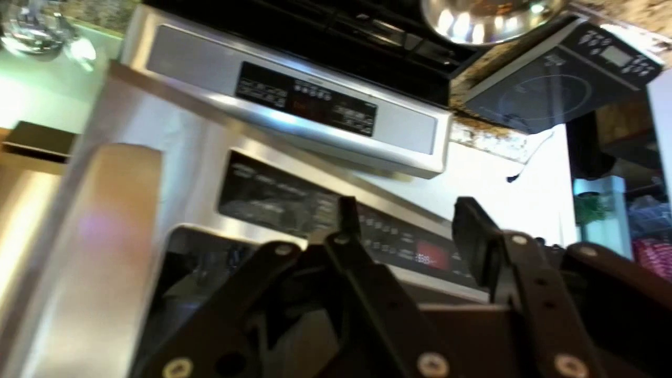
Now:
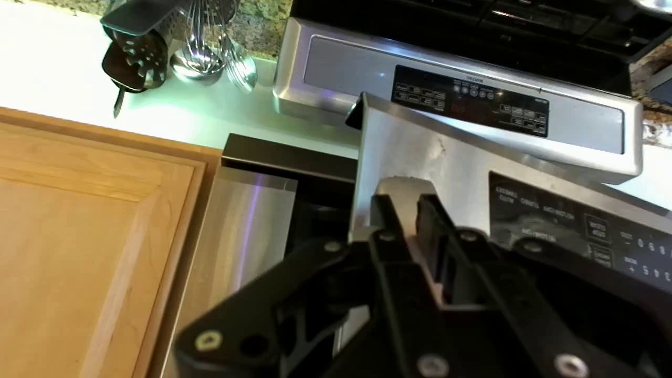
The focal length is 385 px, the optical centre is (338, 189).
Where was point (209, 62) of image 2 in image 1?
[41, 38]
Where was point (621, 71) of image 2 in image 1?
[444, 85]
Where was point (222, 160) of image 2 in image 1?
[6, 147]
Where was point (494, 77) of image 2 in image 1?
[332, 81]
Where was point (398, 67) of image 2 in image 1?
[244, 63]
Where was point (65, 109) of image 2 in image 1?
out of view
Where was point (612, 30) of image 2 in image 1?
[435, 49]
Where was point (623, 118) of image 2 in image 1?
[435, 125]
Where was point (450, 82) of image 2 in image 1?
[292, 81]
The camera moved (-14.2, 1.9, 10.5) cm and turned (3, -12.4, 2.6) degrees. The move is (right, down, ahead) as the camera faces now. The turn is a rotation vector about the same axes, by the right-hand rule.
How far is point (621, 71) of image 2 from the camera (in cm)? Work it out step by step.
In image 1: (444, 85)
Lens distortion: small
Without the rotation = (444, 85) rotated by (-3, 12.4, -2.6) degrees = (534, 91)
Shift in x = 534 - 621 = -87 px
Pixels from centre = 534 - 338 = 196 px
Depth = (focal length · move right - pixels from centre · move ahead) / shift = (385 · (-14.2) - 196 · 10.5) / (-87) = (-5467 - 2058) / (-87) = -7525 / (-87) = 86.5 cm
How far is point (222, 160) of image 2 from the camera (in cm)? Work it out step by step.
In image 1: (6, 147)
Lens distortion: small
Without the rotation = (6, 147) rotated by (-3, 12.4, -2.6) degrees = (130, 183)
Shift in x = 130 - 222 = -92 px
Pixels from centre = 130 - 338 = -208 px
Depth = (focal length · move right - pixels from centre · move ahead) / shift = (385 · (-14.2) - (-208) · 10.5) / (-92) = (-5467 - (-2184)) / (-92) = -3283 / (-92) = 35.7 cm
